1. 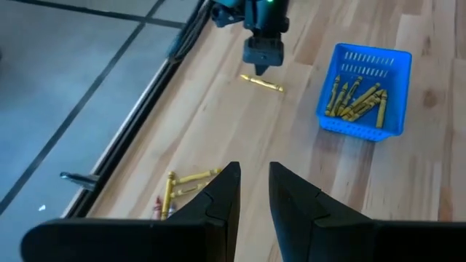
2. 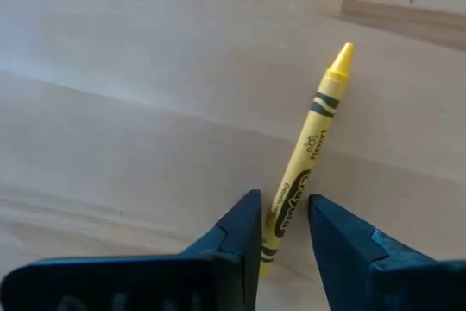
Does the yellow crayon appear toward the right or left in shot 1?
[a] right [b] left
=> [a]
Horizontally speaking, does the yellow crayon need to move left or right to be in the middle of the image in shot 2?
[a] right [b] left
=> [b]
